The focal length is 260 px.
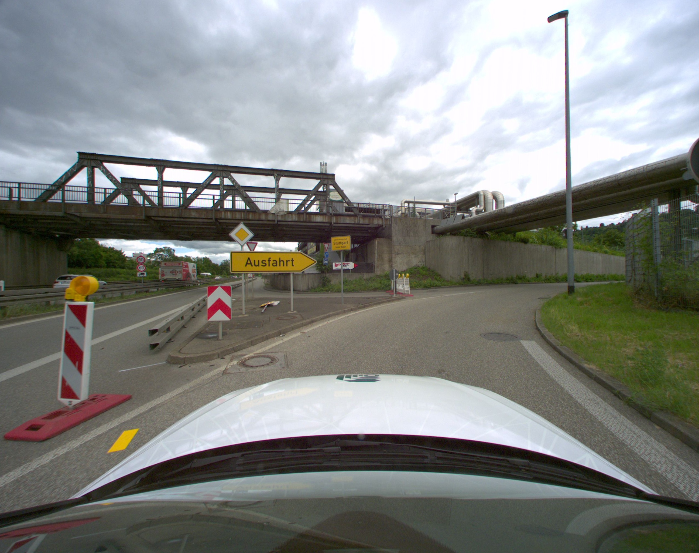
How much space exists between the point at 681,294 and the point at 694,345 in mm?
2915

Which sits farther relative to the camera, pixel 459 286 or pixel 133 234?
pixel 133 234

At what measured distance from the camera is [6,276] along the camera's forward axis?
20067 mm

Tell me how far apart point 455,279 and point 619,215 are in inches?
621

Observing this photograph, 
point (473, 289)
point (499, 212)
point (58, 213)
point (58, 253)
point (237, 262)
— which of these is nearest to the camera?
point (237, 262)

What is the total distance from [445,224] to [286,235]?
16.1 meters

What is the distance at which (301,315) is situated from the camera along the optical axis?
9.29 meters

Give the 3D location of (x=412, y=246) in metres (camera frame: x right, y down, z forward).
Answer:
(5.78, -2.78, 26.11)

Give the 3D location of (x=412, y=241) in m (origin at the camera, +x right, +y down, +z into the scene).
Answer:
(5.83, -3.29, 26.13)

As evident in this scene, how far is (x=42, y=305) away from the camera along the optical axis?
10.5m

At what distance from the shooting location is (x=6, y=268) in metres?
20.1

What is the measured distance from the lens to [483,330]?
6849 mm

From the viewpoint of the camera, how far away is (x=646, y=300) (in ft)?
23.3

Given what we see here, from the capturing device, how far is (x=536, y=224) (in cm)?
2218

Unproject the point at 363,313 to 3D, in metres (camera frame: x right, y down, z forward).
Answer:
(0.35, 1.41, 9.72)

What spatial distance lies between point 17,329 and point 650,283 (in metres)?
17.8

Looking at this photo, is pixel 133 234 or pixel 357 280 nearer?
pixel 357 280

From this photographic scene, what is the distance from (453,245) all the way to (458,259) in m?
1.29

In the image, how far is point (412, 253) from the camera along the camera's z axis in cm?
2614

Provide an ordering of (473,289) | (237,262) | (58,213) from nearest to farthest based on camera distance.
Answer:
1. (237,262)
2. (473,289)
3. (58,213)

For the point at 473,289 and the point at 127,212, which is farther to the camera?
the point at 127,212

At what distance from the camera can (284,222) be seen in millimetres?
24543

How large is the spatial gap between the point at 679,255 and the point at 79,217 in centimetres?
3930
